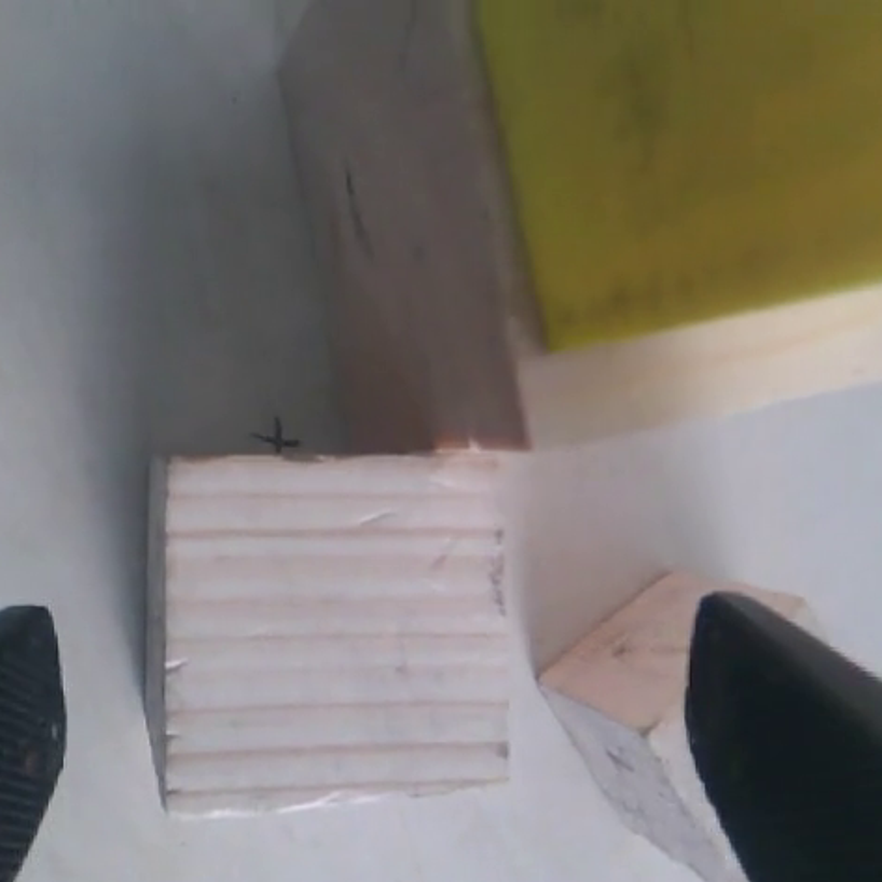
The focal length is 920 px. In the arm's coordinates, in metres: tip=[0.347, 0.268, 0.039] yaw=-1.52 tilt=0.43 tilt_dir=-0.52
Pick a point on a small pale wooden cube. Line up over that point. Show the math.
Small pale wooden cube: at (614, 690)
Where the gripper would land: (354, 646)
Error right in the picture ≈ 0.025 m
Error up in the picture ≈ 0.001 m
Picture right, in the arm's axes = (cos(yaw), sin(yaw)) = (cos(-1.52), sin(-1.52)) = (0.051, -0.999)
Picture up, in the arm's axes = (-sin(yaw), cos(yaw)) = (0.999, 0.051)
Move = error right × picture right + error up × picture up = 0.025 × (0.051, -0.999) + 0.001 × (0.999, 0.051) = (0.002, -0.025) m
Target = tip + move = (0.347, 0.268) + (0.002, -0.025) = (0.349, 0.243) m
Distance to move = √(0.002² + (-0.025)²) = 0.025 m
Lined up to begin with (within 0.02 m)? 0.025 ≥ 0.02, so no
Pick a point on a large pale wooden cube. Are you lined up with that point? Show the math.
Large pale wooden cube: at (327, 634)
Where the gripper would land: (354, 646)
Error right in the picture ≈ -0.004 m
Error up in the picture ≈ 0.002 m
Picture right, in the arm's axes = (cos(yaw), sin(yaw)) = (cos(-1.52), sin(-1.52)) = (0.051, -0.999)
Picture up, in the arm's axes = (-sin(yaw), cos(yaw)) = (0.999, 0.051)
Move = error right × picture right + error up × picture up = -0.004 × (0.051, -0.999) + 0.002 × (0.999, 0.051) = (0.002, 0.004) m
Target = tip + move = (0.347, 0.268) + (0.002, 0.004) = (0.349, 0.272) m
Distance to move = √(0.002² + 0.004²) = 0.004 m
Lined up (within 0.02 m)? 0.004 < 0.02, so yes
